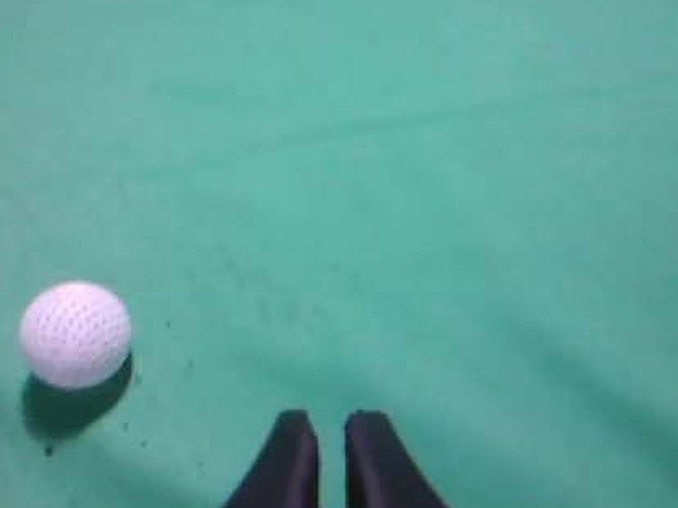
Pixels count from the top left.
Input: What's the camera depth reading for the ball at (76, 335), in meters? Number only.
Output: 0.286
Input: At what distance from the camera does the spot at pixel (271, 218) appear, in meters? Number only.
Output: 0.332
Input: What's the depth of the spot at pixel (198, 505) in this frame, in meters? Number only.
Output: 0.284
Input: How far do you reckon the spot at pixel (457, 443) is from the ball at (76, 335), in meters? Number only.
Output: 0.139
